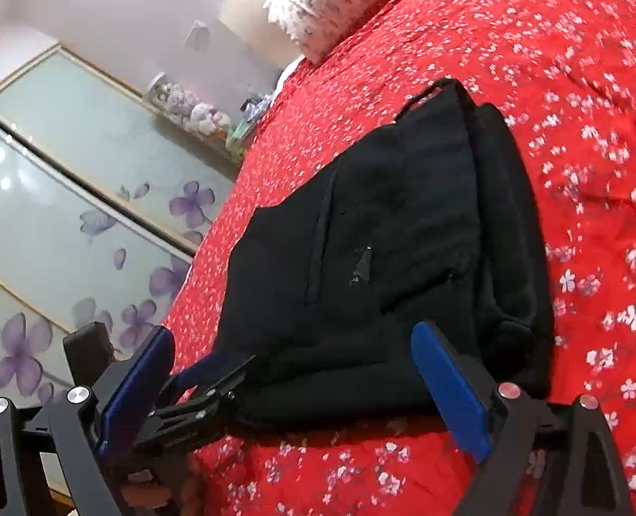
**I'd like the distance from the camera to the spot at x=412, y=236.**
15.4 centimetres

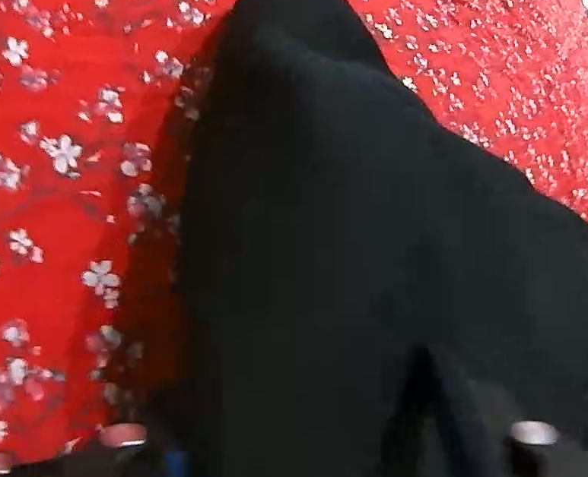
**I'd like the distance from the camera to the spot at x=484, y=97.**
29.5 centimetres

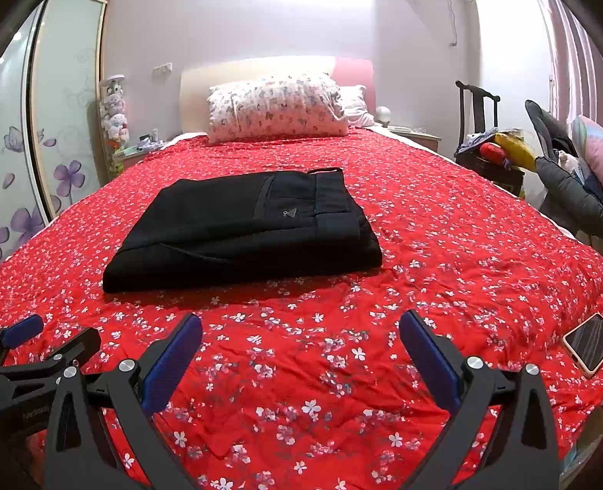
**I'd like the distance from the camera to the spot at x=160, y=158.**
90.4 centimetres

